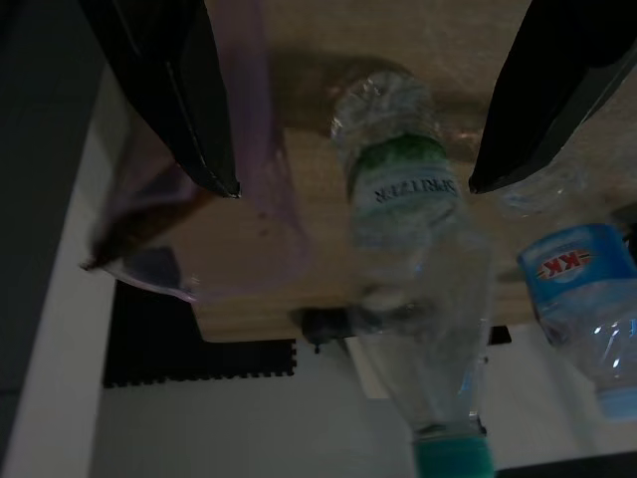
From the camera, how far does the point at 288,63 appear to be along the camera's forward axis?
21.4 cm

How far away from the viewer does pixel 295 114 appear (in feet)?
0.80

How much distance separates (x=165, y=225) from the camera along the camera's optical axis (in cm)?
19.3

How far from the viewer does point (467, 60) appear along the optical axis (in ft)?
0.73

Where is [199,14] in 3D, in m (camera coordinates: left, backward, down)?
(0.021, -0.071, -0.042)

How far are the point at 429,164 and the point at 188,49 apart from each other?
143 millimetres

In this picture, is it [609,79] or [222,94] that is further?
[222,94]

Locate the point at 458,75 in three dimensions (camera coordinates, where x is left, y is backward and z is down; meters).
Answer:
(-0.083, -0.231, -0.100)

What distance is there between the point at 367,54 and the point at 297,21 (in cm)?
4.3

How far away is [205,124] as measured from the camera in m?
0.08

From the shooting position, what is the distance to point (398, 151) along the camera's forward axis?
0.637 ft

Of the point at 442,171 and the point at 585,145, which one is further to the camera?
the point at 585,145

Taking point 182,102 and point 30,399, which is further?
point 30,399

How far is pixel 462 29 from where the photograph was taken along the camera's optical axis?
0.21 m

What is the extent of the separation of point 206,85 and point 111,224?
0.13 m

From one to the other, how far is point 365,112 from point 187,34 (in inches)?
6.56

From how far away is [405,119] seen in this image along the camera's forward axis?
209mm
